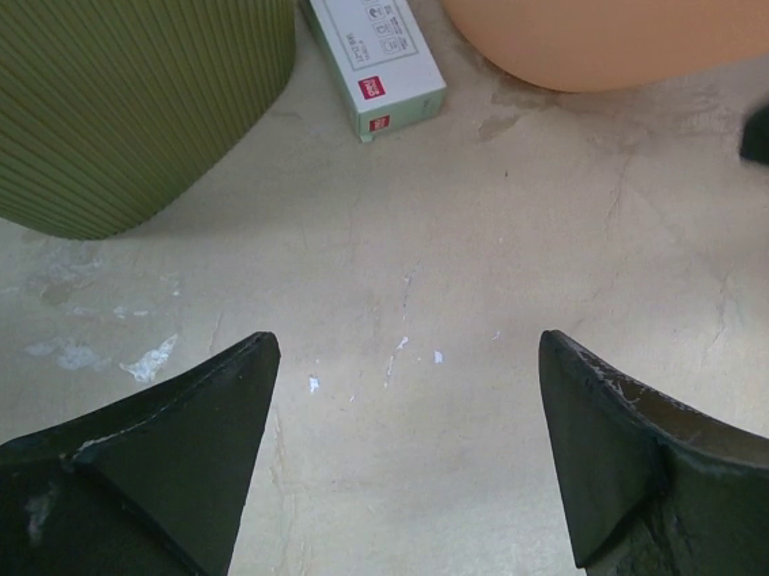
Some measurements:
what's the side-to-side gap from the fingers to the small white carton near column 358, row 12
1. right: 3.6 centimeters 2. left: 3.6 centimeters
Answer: 2
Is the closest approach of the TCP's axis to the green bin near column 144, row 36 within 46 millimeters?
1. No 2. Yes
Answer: 1
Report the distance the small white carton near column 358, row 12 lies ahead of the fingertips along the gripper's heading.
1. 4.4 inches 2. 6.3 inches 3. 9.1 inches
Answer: 3
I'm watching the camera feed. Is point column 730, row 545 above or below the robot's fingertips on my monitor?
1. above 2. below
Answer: 2
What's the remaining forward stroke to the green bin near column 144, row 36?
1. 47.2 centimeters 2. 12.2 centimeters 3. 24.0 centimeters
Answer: 2
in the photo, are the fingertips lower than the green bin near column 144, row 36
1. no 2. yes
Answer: 2
